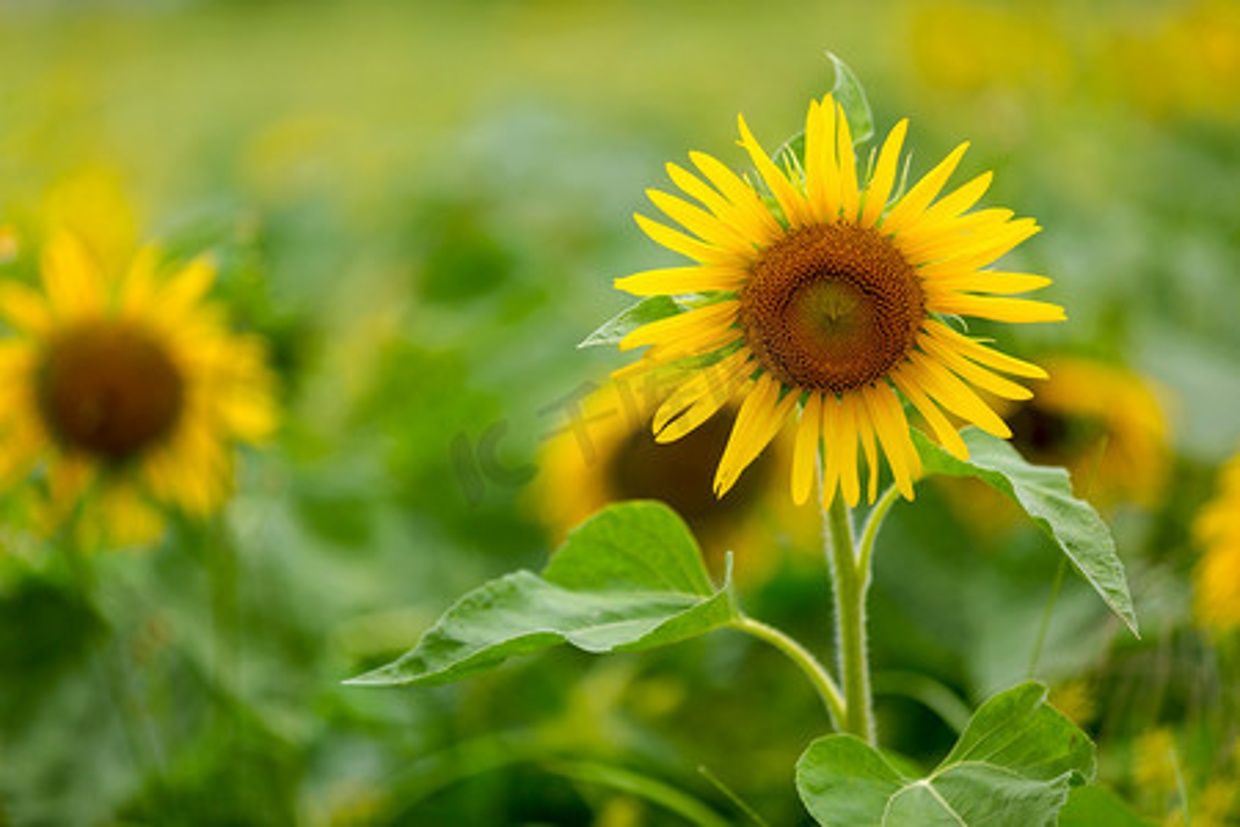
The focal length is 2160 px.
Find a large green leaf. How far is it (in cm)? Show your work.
Location: (577, 602)
Opposite edges: (348, 682), (701, 560)
Size in pixels = √((701 - 348)² + (682 - 560)²) = 373 px
True size ≈ 13.4 cm
Depth = focal length · true size / size in pixels = 2160 · 13.4 / 373 = 77.6 cm
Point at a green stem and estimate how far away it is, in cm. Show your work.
Location: (850, 621)
Opposite edges: (839, 497), (866, 742)
Size in pixels = √((866 - 839)² + (742 - 497)²) = 246 px
True size ≈ 8.7 cm
Depth = focal length · true size / size in pixels = 2160 · 8.7 / 246 = 76.4 cm
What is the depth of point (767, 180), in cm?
73.3
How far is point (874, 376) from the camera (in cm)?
73.8
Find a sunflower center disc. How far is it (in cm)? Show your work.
Location: (830, 307)
Opposite edges: (742, 323), (921, 293)
Size in pixels = √((921 - 742)² + (323 - 293)²) = 181 px
True size ≈ 6.2 cm
Depth = focal length · true size / size in pixels = 2160 · 6.2 / 181 = 74.0 cm
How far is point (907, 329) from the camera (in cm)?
73.9
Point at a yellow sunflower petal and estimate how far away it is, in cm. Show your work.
Location: (682, 279)
Opposite edges: (615, 285), (748, 277)
Size in pixels = √((748 - 615)² + (285 - 277)²) = 133 px
True size ≈ 4.5 cm
Depth = focal length · true size / size in pixels = 2160 · 4.5 / 133 = 73.1 cm
